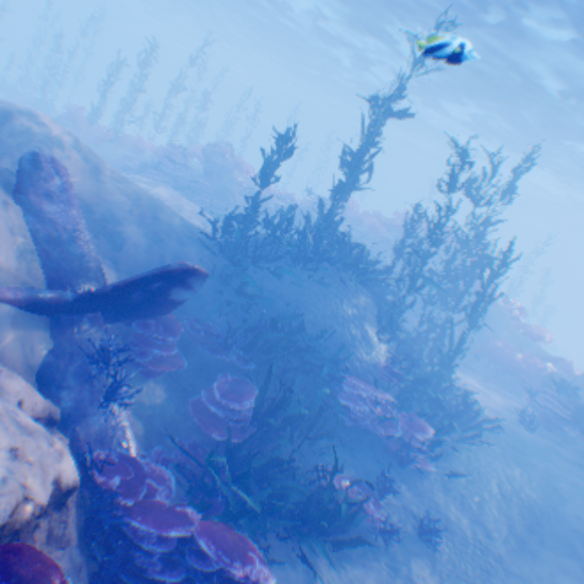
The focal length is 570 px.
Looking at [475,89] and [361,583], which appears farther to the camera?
[475,89]

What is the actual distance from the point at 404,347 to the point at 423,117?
36133mm

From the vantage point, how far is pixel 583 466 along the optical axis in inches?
571

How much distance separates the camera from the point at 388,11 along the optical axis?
2546 centimetres

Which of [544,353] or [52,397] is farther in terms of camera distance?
[544,353]

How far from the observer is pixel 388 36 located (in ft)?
95.7

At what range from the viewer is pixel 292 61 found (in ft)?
159

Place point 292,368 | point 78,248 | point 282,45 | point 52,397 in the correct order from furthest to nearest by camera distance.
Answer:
point 282,45 → point 292,368 → point 78,248 → point 52,397

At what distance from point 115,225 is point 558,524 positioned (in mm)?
10401

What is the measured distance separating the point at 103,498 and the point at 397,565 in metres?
4.97

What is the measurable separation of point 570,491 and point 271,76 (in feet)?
197

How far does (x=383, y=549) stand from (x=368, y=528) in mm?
360

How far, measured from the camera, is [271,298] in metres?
11.9

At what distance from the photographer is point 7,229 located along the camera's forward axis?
7.45 meters

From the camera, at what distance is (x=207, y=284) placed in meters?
11.9

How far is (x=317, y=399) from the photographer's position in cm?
1068

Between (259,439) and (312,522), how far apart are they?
61.6 inches

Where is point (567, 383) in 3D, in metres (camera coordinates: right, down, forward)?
(8.16, 2.56, 17.25)

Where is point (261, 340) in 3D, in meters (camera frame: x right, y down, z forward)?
(-0.62, 0.90, 11.77)

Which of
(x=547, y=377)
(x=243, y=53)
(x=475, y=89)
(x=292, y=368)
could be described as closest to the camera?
(x=292, y=368)

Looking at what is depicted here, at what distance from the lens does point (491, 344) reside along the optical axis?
2243 centimetres

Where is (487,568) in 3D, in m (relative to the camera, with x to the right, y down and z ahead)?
(3.30, 4.56, 10.28)
